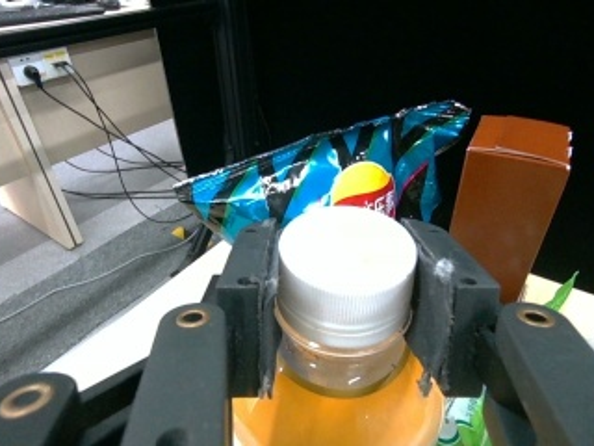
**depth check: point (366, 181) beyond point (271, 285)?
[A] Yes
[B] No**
[A] Yes

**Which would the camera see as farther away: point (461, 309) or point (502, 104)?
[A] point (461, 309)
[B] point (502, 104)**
[B] point (502, 104)

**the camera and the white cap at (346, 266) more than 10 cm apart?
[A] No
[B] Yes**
[A] No

